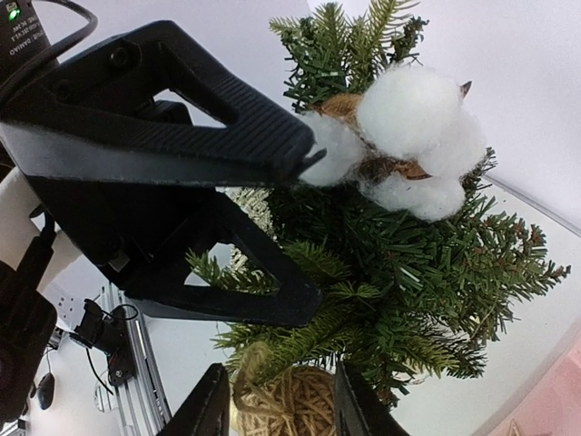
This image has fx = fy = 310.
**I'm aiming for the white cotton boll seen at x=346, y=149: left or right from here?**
Confirmed: right.

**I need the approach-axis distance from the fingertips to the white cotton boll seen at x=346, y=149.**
About 2.0 inches along the axis.

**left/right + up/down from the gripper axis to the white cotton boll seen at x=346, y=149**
It's 0.9 inches right and 2.4 inches up.

